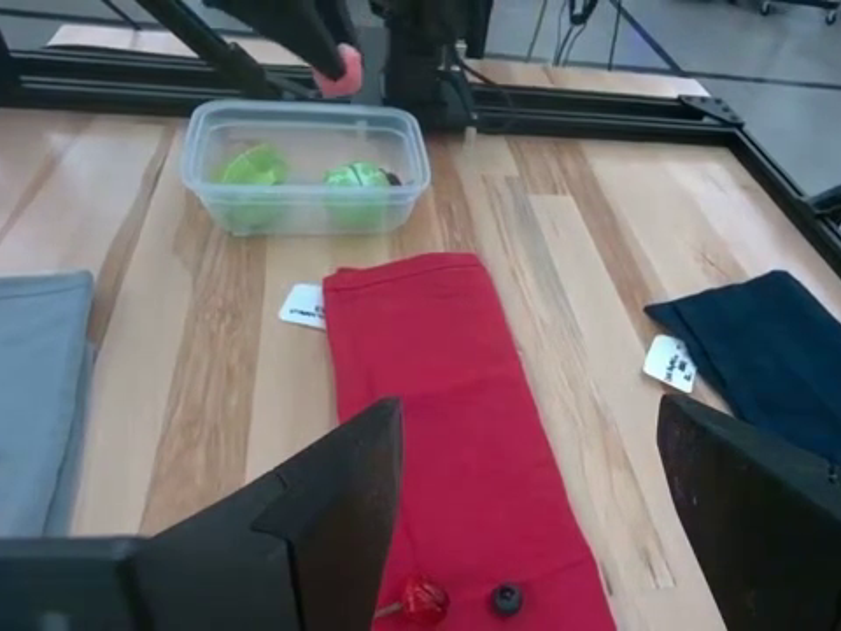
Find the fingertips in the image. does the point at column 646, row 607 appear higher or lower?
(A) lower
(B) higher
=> (A)
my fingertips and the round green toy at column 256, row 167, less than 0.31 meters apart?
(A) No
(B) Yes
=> (A)
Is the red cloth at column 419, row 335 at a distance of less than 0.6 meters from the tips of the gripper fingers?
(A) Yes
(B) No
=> (A)
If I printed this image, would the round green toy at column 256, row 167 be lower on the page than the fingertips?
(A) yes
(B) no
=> (B)
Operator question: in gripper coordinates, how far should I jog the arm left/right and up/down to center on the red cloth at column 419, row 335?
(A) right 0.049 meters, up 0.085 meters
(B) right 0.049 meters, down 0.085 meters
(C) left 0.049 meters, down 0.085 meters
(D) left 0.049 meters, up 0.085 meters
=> (C)
